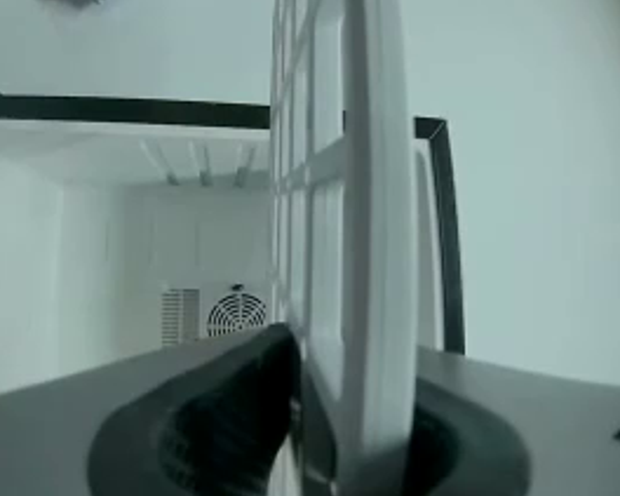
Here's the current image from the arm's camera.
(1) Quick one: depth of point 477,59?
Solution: 91.7 centimetres
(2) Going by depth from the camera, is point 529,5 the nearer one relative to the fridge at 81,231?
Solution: no
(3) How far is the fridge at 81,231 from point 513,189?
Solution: 103.0 centimetres
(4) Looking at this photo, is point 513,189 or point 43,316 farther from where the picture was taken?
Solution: point 513,189
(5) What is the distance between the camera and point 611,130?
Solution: 103.7 centimetres
